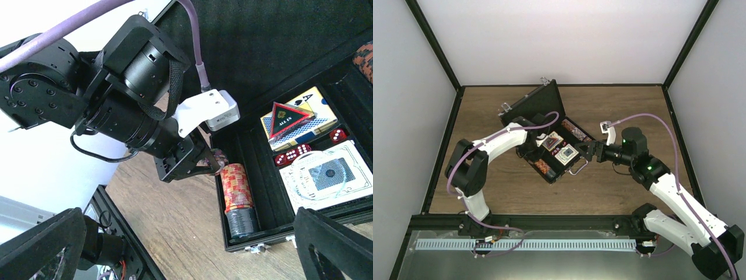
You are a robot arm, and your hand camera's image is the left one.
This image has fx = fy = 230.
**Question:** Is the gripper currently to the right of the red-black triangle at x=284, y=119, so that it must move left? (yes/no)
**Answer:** no

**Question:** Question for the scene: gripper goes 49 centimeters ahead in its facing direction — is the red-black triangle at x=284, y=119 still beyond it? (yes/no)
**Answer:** no

